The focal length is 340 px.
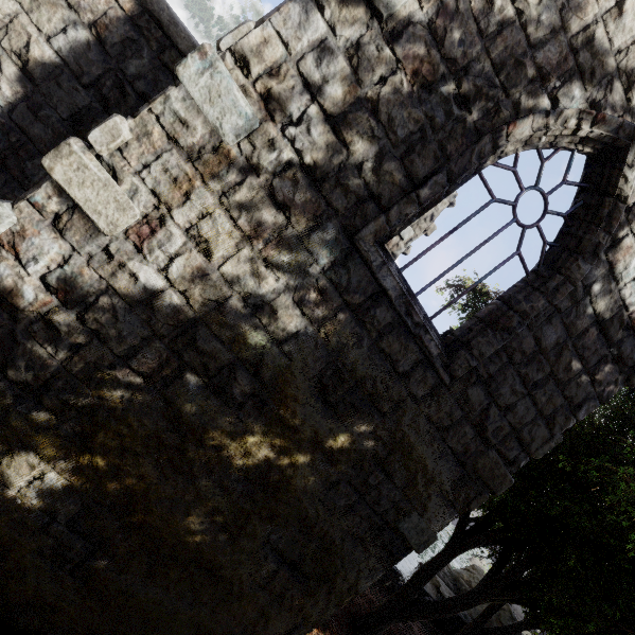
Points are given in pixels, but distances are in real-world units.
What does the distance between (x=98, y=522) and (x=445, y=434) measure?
4044 millimetres

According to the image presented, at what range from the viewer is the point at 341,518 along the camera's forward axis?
4.30 metres

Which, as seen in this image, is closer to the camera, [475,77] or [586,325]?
[475,77]

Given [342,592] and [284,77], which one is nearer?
[284,77]

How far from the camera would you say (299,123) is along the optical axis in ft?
9.90

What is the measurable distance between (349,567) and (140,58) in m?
6.63

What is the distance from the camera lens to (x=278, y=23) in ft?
9.13

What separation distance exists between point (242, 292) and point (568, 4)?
13.8ft

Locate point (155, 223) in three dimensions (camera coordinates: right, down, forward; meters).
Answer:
(-1.44, -0.84, 2.97)

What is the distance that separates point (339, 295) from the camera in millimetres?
3524

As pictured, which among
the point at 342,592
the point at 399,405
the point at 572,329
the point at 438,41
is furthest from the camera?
the point at 342,592

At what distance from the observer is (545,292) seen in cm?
404

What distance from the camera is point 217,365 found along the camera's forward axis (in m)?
3.44

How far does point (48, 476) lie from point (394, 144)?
4.69 metres

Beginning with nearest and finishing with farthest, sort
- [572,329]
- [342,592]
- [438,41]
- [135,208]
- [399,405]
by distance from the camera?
[135,208] → [438,41] → [399,405] → [572,329] → [342,592]

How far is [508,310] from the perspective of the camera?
4131 millimetres

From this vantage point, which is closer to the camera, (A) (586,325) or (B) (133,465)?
(B) (133,465)

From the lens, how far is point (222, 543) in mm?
3993

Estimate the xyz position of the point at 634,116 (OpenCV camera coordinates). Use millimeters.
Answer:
(3476, -2216, 3722)

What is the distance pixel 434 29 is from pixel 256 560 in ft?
19.5

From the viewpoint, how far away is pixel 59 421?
3243 mm

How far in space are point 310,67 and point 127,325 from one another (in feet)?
9.33

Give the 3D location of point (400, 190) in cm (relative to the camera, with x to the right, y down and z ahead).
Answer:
(82, -128, 337)
